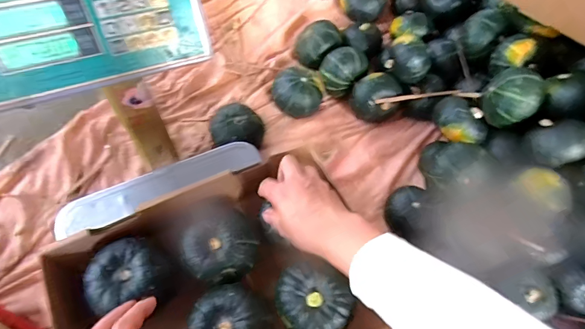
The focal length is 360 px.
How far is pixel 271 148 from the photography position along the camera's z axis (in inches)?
25.48

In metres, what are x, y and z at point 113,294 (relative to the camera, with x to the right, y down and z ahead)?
(-0.196, 0.142, 0.393)

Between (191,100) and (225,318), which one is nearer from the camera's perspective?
(225,318)

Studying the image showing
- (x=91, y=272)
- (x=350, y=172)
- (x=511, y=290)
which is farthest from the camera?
(x=350, y=172)

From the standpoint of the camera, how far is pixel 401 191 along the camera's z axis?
1.906ft

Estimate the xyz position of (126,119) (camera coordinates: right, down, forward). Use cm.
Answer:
(-25.5, -6.9, 55.3)

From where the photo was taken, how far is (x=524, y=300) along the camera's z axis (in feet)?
1.696

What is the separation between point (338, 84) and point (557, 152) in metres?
0.357

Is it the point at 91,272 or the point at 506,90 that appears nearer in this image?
the point at 91,272

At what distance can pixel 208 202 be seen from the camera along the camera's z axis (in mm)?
500

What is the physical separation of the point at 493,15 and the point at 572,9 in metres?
0.151

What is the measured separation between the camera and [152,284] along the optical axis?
401 millimetres

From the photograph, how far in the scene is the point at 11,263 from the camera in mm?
548

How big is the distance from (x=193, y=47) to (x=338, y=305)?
1.112 ft

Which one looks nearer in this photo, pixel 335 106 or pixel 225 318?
pixel 225 318

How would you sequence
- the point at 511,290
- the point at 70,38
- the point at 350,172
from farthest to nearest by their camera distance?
the point at 350,172, the point at 511,290, the point at 70,38

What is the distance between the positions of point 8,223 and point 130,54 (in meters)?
0.386

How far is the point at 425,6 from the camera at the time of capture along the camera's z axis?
733 mm

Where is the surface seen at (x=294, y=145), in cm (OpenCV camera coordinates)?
(0.3, -3.4, 65.2)

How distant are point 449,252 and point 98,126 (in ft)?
2.029

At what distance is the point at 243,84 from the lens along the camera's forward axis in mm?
709

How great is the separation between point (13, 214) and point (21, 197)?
2.7cm

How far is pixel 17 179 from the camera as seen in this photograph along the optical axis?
1.903 ft
